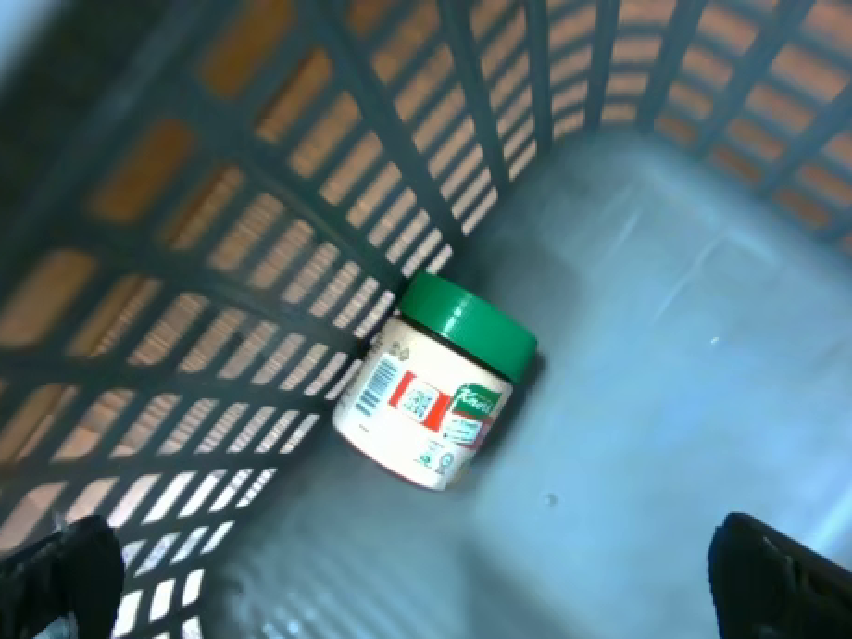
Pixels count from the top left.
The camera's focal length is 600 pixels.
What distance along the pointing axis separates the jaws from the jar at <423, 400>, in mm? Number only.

142

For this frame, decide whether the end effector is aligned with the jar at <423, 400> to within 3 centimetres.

no

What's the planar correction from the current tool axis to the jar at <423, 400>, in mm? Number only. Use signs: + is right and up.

[2, -63]

